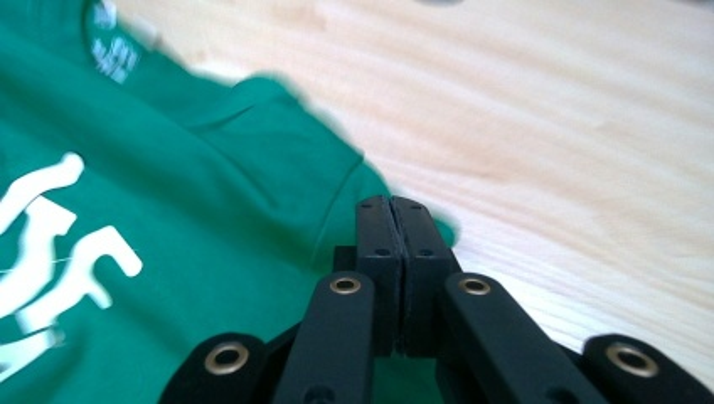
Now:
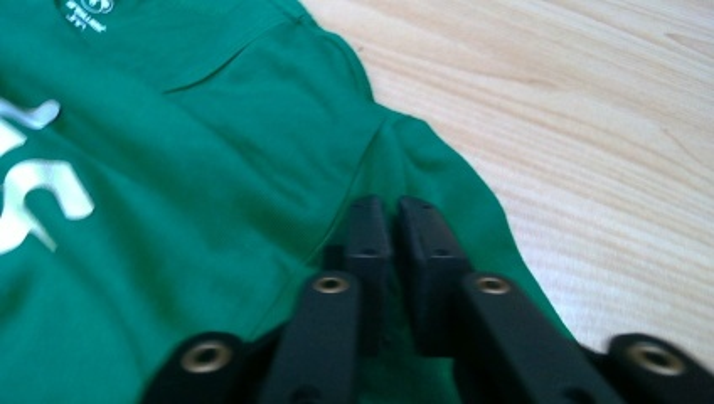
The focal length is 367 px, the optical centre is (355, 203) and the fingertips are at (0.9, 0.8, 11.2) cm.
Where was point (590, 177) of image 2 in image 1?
[534, 264]
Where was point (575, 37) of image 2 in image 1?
[521, 133]
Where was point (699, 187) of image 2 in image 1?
[626, 270]
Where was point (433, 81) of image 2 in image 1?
[400, 178]
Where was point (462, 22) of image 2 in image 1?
[425, 123]
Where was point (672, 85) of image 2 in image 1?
[603, 175]
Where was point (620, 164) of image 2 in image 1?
[560, 251]
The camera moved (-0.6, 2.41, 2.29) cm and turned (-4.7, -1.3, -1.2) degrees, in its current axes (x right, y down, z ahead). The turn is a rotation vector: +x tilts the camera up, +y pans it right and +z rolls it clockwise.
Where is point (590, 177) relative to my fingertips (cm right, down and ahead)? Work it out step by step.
Match in image 1: (534, 264)
Lens distortion: small
Without the rotation = (534, 264) rotated by (4.7, 1.3, 1.2) degrees = (541, 238)
Shift in y = 238 - 177 = 61 px
Pixels from centre = 238 - 203 = 35 px
Depth = (focal length × move down - pixels from centre × move ahead) / shift = (367 × 2.41 - 35 × 2.29) / 61 = (884.47 - 80.15) / 61 = 804.32 / 61 = 13.2 cm
Right of the camera = (x - centre x) × depth / focal length = (590 - 355) × 13.2 / 367 = 8.5 cm
Down from the camera = (y - centre y) × depth / focal length = (177 - 203) × 13.2 / 367 = -0.9 cm
Offset = (right, down, depth) - fingertips = (8.5, -0.9, 13.2) - (0.9, 0.8, 11.2) = (7.6, -1.7, 2.0) cm
Between the fingers? no
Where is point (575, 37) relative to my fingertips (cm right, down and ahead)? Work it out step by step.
Match in image 1: (521, 133)
Lens distortion: small
Without the rotation = (521, 133) rotated by (4.7, 1.3, 1.2) degrees = (536, 104)
Shift in y = 104 - 37 = 67 px
Pixels from centre = 104 - 203 = -99 px
Depth = (focal length × move down - pixels from centre × move ahead) / shift = (367 × 2.41 - (-99) × 2.29) / 67 = (884.47 - (-226.71)) / 67 = 1111.18 / 67 = 16.6 cm
Right of the camera ≈ 10.1 cm
Down from the camera ≈ -7.6 cm
Offset = (right, down, depth) - fingertips = (10.1, -7.6, 16.6) - (0.9, 0.8, 11.2) = (9.2, -8.4, 5.4) cm
Between the fingers? no
